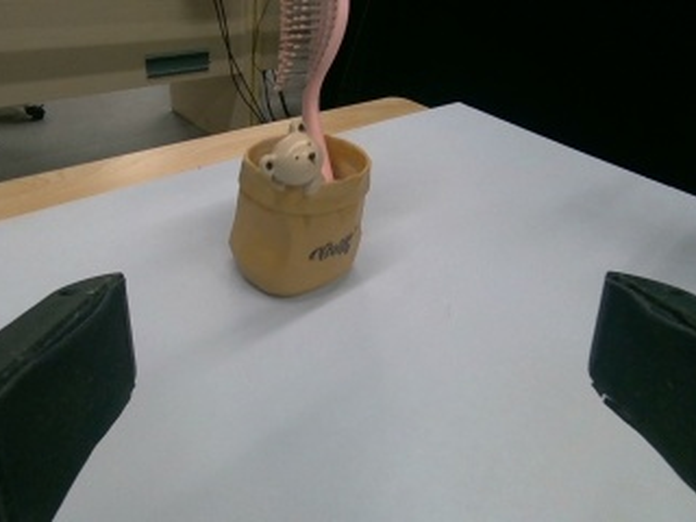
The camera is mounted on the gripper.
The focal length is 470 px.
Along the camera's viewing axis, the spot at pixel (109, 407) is 7.8 centimeters out.
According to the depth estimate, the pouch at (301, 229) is 26.3 centimeters from the camera.
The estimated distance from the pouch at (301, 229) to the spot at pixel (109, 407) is 19.1 centimeters.
